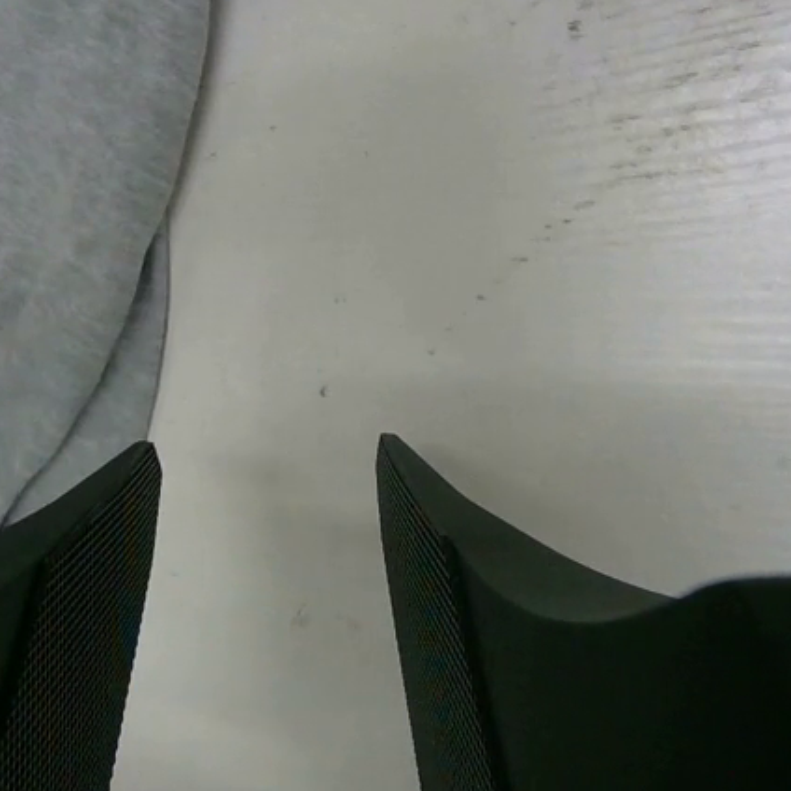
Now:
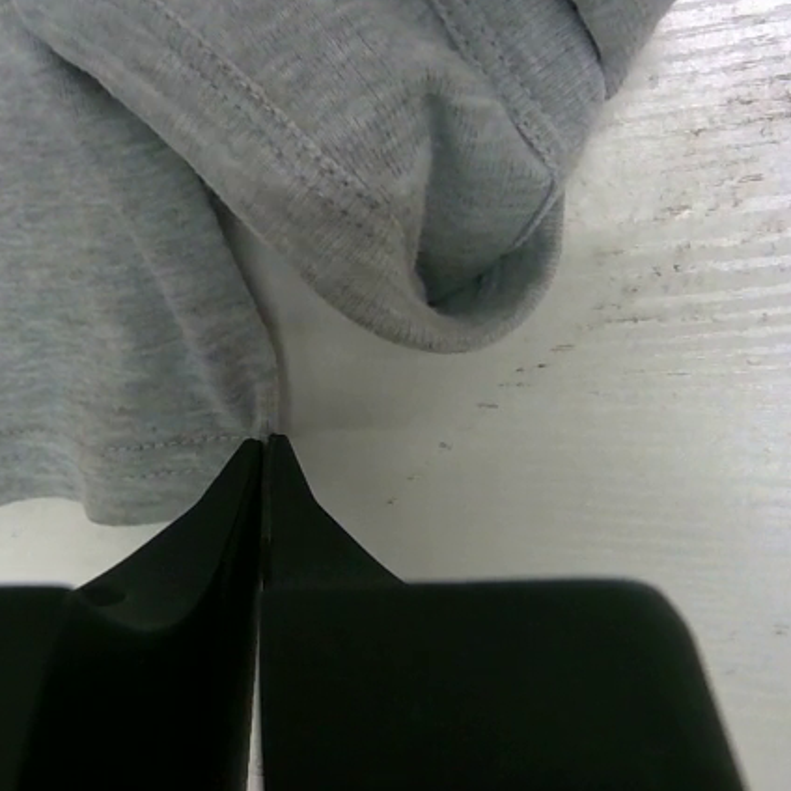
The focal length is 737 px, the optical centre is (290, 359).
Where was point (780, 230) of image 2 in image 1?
[775, 86]
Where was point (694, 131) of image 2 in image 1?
[699, 7]
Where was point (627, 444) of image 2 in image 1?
[640, 286]
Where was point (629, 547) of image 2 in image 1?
[641, 384]
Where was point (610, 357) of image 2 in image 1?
[626, 207]
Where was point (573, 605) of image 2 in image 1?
on the gripper
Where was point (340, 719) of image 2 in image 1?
on the gripper
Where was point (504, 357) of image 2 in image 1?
[534, 213]
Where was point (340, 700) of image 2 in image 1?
on the gripper
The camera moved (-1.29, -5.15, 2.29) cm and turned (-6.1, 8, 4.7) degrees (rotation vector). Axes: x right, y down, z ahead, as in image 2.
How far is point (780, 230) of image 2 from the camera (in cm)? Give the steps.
Match in image 1: (775, 86)
Lens distortion: too large to triangulate
Depth by eye ~ 11.7 cm
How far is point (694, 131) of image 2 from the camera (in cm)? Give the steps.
Match in image 1: (699, 7)
Lens distortion: small
With the camera's turn undone = (699, 7) rotated by (6.1, -8, -4.7) degrees = (560, -97)
Shift in y = -97 - 131 = -228 px
Pixels from centre = -97 - 359 = -456 px
Depth = (focal length * move down - pixels from centre * move ahead) / shift = (737 * (-5.15) - (-456) * 2.29) / (-228) = (-3795.55 - (-1044.24)) / (-228) = -2751.31 / (-228) = 12.1 cm
